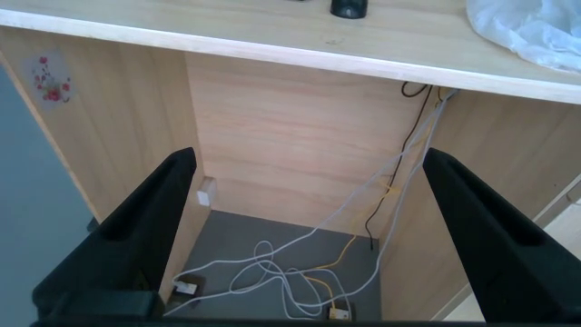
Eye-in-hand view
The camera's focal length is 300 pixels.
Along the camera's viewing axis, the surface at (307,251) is 1212 millimetres out.
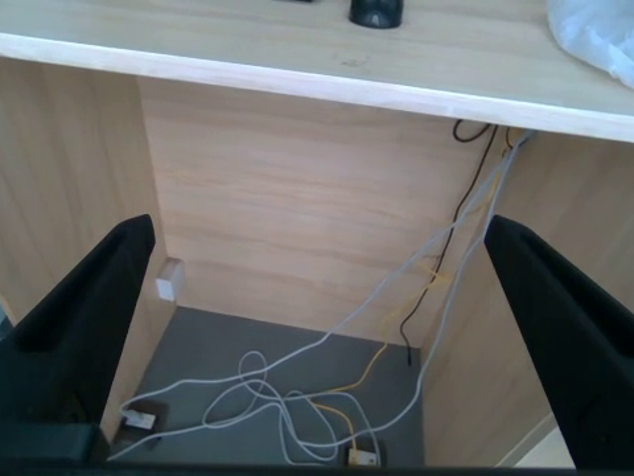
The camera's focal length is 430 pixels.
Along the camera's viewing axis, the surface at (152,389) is 1133 millimetres out.
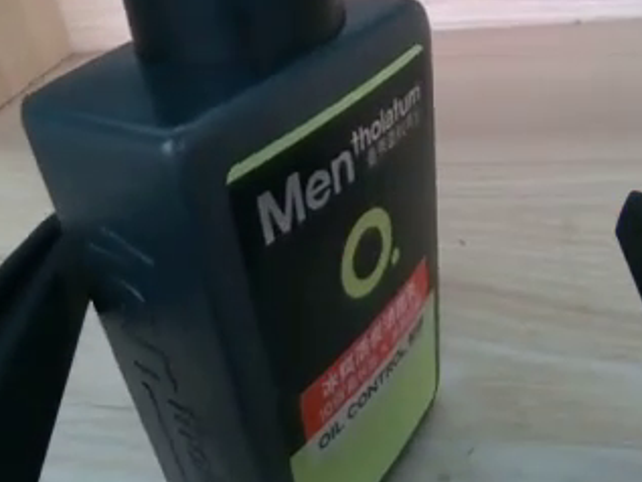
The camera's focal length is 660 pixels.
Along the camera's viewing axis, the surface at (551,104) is 299 millimetres out.
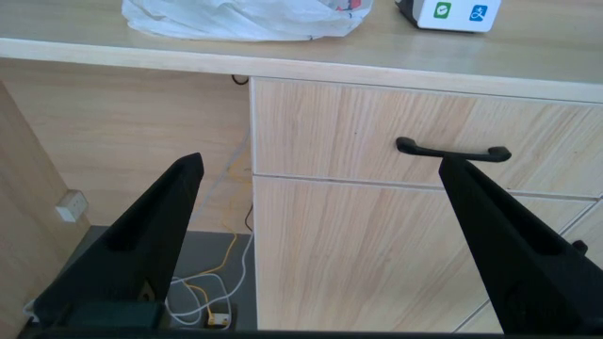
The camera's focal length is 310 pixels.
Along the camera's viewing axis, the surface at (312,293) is 588 millimetres out.
